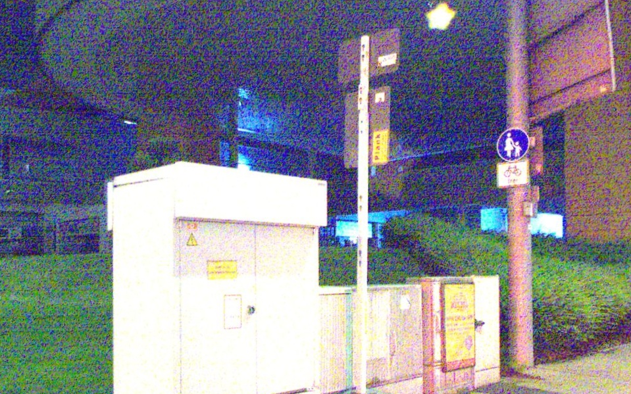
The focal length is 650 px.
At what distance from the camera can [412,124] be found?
49.5 meters

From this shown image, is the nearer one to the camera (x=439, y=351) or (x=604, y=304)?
(x=439, y=351)

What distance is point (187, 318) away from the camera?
150 inches

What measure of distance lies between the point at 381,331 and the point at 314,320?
143 centimetres

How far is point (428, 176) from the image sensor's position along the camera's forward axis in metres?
48.5

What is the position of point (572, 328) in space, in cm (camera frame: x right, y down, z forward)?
(359, 181, 950)

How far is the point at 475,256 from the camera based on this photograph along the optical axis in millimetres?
12245

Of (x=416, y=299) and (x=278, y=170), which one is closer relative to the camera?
(x=278, y=170)

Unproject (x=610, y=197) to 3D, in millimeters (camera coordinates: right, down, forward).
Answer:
(11201, 99, 26431)

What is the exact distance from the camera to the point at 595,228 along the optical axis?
1049 inches

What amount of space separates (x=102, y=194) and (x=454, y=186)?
27525mm

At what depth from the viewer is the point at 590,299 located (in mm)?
9584

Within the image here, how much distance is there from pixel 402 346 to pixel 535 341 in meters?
3.24

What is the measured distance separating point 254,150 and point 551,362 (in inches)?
2292

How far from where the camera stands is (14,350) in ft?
19.6

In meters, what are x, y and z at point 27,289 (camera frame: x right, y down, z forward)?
(-4.35, 1.32, 9.42)

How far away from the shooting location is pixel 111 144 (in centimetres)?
5337

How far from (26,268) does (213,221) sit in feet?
28.3

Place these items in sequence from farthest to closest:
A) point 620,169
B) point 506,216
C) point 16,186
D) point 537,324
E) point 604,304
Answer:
point 506,216, point 16,186, point 620,169, point 604,304, point 537,324

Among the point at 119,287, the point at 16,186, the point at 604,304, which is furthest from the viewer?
the point at 16,186

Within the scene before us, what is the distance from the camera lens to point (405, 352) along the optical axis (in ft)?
20.2

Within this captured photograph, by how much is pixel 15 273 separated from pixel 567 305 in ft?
28.7

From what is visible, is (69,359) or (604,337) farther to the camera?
(604,337)
